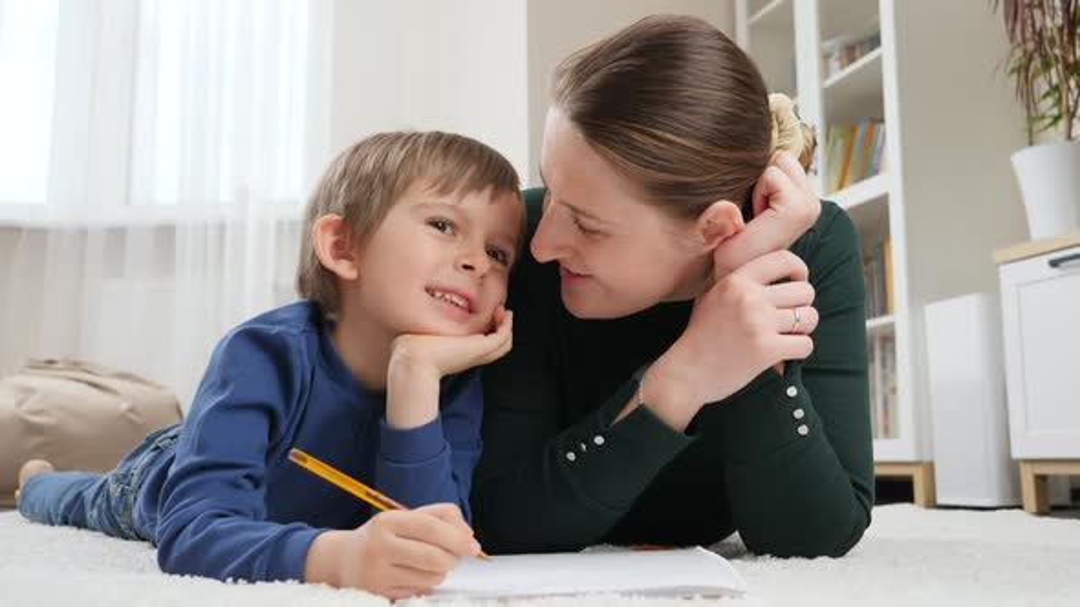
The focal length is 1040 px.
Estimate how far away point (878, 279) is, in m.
2.916
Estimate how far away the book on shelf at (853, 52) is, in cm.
306.2
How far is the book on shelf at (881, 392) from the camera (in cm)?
285.4
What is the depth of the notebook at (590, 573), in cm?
78.6
